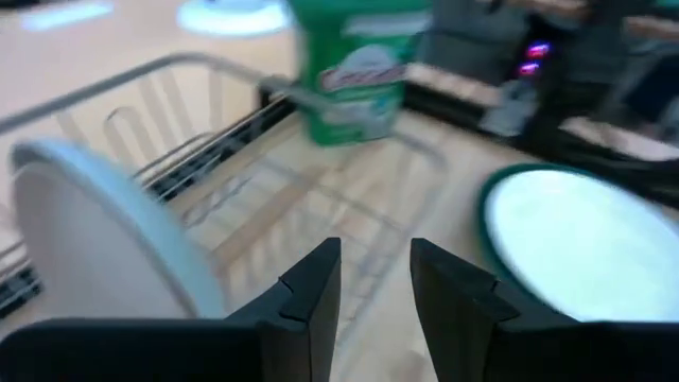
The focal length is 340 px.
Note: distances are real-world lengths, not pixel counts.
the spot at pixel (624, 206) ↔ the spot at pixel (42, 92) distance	0.898 m
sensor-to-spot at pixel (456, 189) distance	0.470 m
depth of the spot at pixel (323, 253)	0.091 m
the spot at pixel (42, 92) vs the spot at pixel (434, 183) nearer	The spot at pixel (434, 183)
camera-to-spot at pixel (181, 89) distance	0.614 m
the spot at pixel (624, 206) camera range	0.428 m
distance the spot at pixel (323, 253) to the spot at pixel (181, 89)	0.629 m
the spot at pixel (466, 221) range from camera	0.429 m
